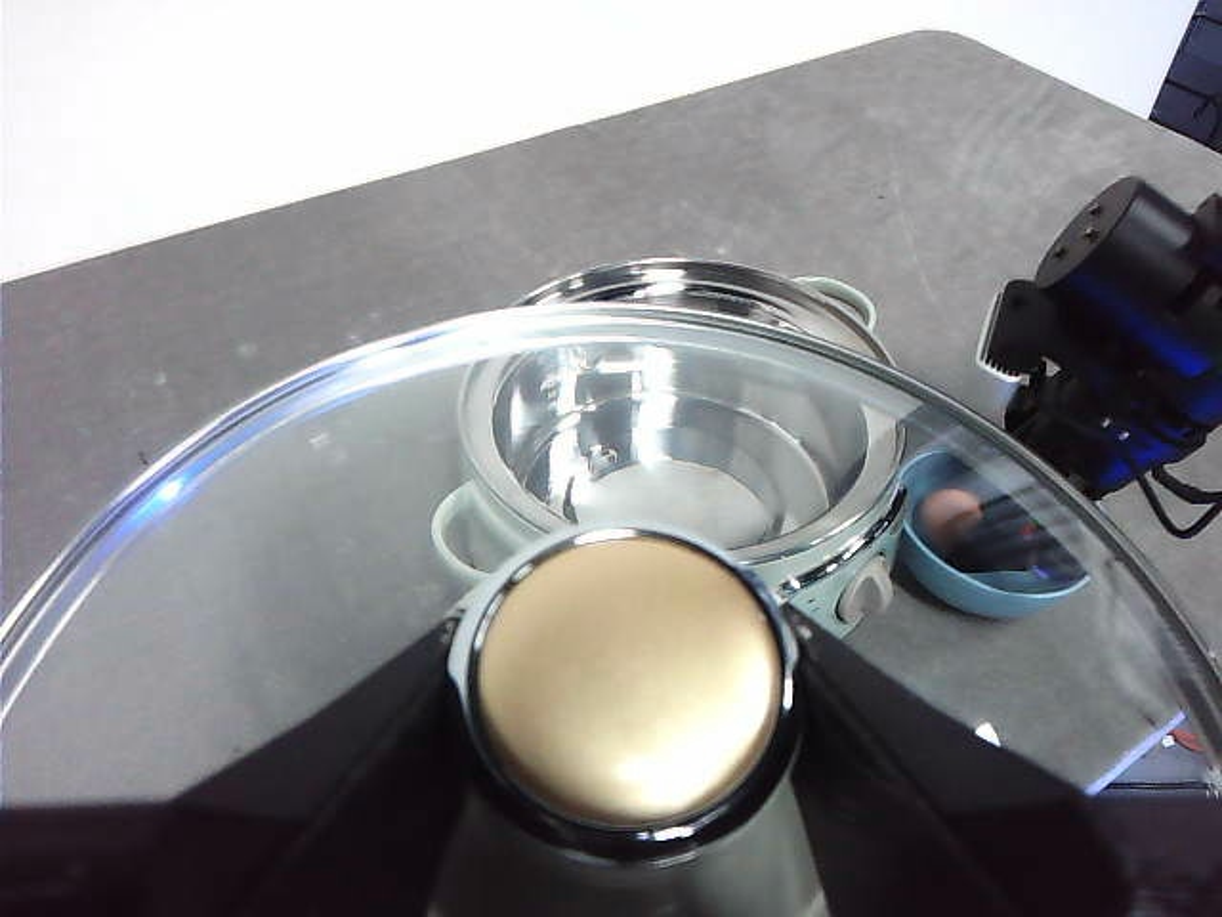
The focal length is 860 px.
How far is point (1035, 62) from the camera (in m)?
1.290
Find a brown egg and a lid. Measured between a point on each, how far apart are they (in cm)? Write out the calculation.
Brown egg: pixel (948, 514), depth ≈ 48.9 cm
Lid: pixel (270, 564), depth ≈ 51.7 cm
Difference across the image ≈ 39.4 cm
Depth difference = 51.7 − 48.9 = 2.8 cm
Distance = √(difference across the image² + depth difference²) = √(39.4² + 2.8²) = 39.5 cm
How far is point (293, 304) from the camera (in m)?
0.741
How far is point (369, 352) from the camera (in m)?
0.183
